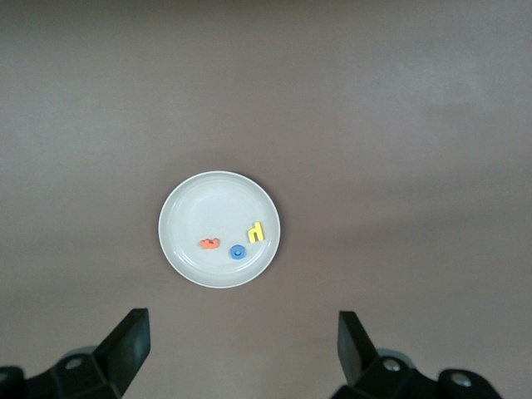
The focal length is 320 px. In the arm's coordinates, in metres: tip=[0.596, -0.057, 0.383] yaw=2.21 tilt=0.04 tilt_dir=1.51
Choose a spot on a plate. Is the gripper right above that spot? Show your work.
Plate: at (219, 220)
Going straight down, the gripper lands at: (251, 204)
Offset right in the image ≈ -0.056 m
Offset up in the image ≈ -0.028 m
Image right, in the arm's axes = (cos(yaw), sin(yaw)) = (cos(2.21), sin(2.21)) = (-0.597, 0.803)
Image up, in the arm's axes = (-sin(yaw), cos(yaw)) = (-0.803, -0.597)
Move = offset right · image right + offset up · image up = -0.056 · (-0.597, 0.803) + (-0.028) · (-0.803, -0.597) = (0.056, -0.028) m
Goal = tip + move = (0.596, -0.057) + (0.056, -0.028) = (0.652, -0.085) m
Length of the move = √(0.056² + (-0.028)²) = 0.063 m
Lined up (within 0.02 m)? 0.063 ≥ 0.02, so no
